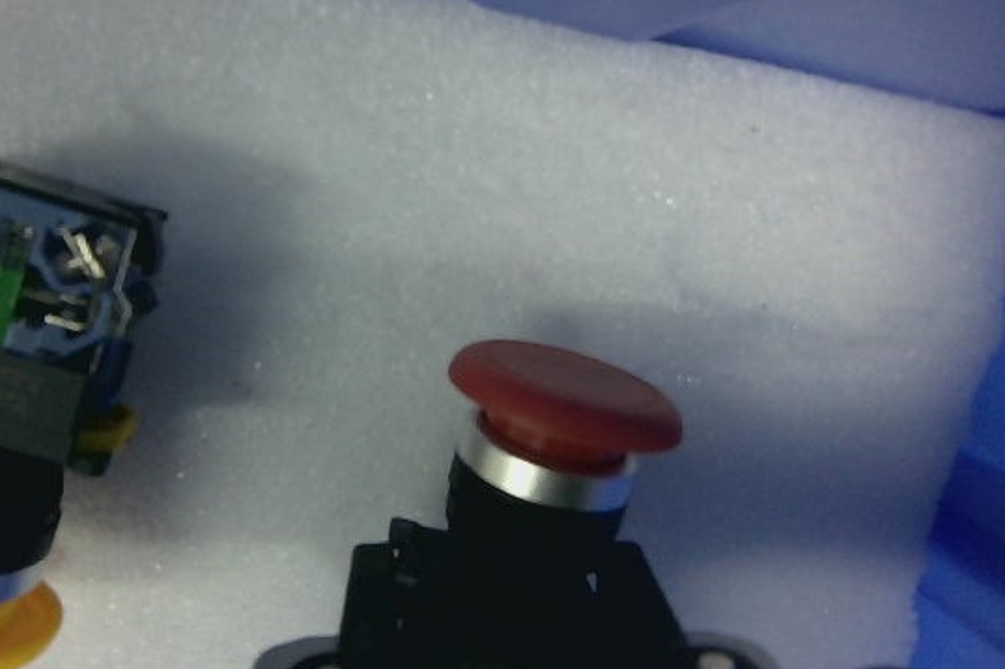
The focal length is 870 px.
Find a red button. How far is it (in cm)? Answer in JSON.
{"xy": [565, 410], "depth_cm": 13.4}
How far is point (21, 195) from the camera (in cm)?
12.5
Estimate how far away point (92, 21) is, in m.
0.150
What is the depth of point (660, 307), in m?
0.170
